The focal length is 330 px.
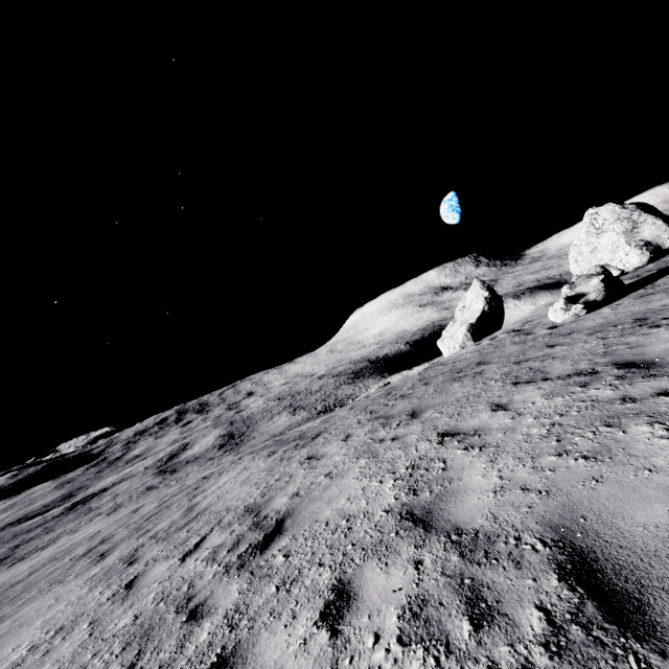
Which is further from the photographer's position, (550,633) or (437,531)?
(437,531)

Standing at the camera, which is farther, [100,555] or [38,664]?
[100,555]

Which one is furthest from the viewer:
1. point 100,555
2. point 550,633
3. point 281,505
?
point 100,555

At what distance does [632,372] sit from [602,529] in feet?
10.9

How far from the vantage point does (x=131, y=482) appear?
79.3 metres

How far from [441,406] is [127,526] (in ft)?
36.1

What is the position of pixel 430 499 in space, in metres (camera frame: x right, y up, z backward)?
(1.09, -1.87, -3.80)

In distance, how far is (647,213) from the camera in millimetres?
23844

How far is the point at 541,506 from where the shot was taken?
2.84m

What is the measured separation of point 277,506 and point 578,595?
500 cm

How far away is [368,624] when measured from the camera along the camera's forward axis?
97.3 inches

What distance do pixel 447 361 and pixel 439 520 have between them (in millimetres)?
13141

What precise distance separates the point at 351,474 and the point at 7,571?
1909 cm

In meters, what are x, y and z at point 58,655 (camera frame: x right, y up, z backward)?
(-3.49, -4.05, -4.22)

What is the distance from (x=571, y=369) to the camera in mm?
5957

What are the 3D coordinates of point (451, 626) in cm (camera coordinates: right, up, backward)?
(75, -188, -215)

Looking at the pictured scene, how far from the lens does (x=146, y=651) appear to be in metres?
3.45

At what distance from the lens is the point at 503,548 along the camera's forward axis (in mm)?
2590

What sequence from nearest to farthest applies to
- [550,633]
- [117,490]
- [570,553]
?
[550,633] → [570,553] → [117,490]

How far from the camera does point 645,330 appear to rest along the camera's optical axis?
6328 mm

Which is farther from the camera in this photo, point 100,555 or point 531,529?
point 100,555

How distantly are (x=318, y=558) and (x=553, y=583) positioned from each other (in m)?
2.34

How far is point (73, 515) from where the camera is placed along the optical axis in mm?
66562
